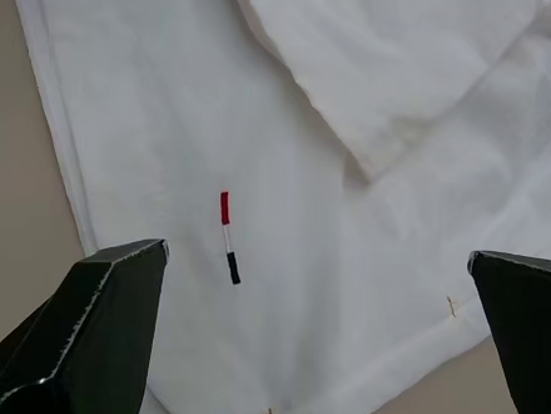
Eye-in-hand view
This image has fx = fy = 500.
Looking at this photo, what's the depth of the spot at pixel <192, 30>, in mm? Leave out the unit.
199
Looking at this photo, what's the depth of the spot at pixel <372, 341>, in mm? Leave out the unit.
220
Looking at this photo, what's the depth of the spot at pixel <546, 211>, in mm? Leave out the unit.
300
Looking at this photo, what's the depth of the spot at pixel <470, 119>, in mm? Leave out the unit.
275
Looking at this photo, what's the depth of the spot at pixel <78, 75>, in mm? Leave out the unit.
174
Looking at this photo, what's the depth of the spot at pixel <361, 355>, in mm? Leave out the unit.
215
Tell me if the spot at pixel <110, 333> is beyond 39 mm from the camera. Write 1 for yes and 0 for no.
1
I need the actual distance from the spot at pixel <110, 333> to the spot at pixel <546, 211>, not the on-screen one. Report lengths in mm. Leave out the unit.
299
